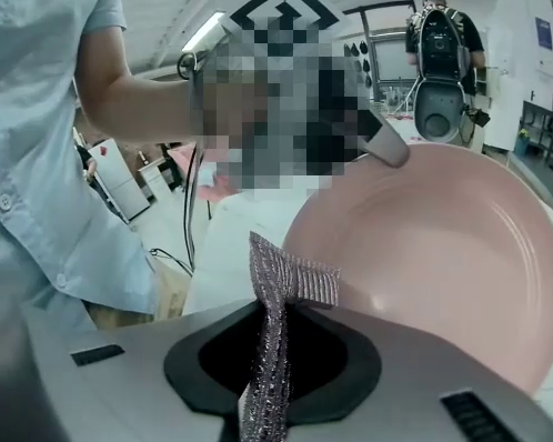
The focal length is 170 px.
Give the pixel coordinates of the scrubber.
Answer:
(293, 282)

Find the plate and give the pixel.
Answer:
(455, 261)

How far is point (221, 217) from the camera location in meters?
0.326

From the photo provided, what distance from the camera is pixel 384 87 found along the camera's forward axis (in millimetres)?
2229

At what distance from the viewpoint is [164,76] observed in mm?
2453

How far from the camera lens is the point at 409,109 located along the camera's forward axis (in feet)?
6.975

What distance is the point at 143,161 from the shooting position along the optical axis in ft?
9.791

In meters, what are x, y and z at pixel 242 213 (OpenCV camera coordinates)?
(-0.066, -0.014, 0.324)

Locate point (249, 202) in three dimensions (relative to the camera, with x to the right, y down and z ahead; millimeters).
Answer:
(-58, -39, 350)

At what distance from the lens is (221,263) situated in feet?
0.788

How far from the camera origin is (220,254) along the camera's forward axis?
254 mm

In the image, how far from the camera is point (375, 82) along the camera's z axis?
7.457ft
